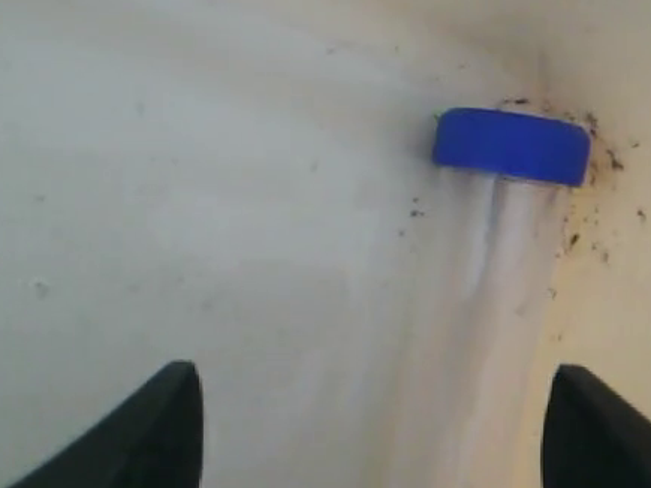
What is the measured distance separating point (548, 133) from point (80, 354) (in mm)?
104

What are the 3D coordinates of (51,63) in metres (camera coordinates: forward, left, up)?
(0.147, 0.053, 0.035)

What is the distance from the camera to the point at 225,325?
15.9 centimetres

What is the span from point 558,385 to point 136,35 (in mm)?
104

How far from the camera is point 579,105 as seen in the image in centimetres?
18.4

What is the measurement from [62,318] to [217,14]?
0.068 m

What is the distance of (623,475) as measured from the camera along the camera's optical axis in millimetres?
88

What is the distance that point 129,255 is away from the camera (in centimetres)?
15.4

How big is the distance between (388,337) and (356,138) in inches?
1.79

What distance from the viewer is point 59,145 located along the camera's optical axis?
14.9cm

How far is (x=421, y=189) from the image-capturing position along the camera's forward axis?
0.551 ft

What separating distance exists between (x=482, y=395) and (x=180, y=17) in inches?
4.44

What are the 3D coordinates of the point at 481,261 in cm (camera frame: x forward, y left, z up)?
(17.6, -3.7, -0.4)

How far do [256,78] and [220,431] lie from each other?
75 mm

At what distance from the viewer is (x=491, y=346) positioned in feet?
0.596

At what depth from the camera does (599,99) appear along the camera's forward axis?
0.186m

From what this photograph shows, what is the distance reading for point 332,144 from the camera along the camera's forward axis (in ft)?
0.531

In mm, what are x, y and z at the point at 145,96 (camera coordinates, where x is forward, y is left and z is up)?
(152, 36, 30)
